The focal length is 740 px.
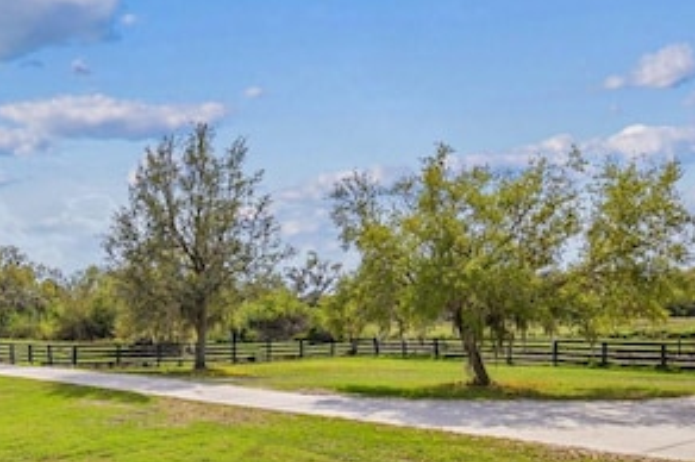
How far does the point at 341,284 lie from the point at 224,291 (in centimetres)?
668

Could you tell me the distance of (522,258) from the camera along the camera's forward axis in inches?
653

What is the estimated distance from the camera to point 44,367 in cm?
2490

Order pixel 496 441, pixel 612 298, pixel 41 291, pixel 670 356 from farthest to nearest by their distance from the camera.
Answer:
pixel 41 291 → pixel 670 356 → pixel 612 298 → pixel 496 441

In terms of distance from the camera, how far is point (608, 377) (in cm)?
2027

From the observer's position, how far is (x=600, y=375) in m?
21.1

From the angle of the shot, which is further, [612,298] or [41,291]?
[41,291]

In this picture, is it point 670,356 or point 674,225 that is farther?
point 670,356

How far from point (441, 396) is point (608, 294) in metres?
3.92

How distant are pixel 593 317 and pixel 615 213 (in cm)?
220

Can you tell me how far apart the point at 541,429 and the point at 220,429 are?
4.91 meters

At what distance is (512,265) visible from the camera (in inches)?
639

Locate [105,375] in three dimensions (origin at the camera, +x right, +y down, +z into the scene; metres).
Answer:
(-7.67, 4.58, 22.22)

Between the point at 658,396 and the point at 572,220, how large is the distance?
12.9 ft

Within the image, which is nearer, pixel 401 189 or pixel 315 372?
pixel 401 189

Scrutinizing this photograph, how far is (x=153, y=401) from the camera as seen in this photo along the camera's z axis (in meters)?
15.5

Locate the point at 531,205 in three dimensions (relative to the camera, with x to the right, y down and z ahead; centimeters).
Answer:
(379, -44, 1704)

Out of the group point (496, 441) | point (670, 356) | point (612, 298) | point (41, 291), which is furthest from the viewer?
point (41, 291)

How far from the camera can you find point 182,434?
11.2 metres

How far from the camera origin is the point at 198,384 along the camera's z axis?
19.0 meters

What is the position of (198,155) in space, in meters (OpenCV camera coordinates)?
(-4.89, -2.40, 23.89)

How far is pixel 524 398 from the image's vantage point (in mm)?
15723

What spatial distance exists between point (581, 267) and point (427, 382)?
476cm
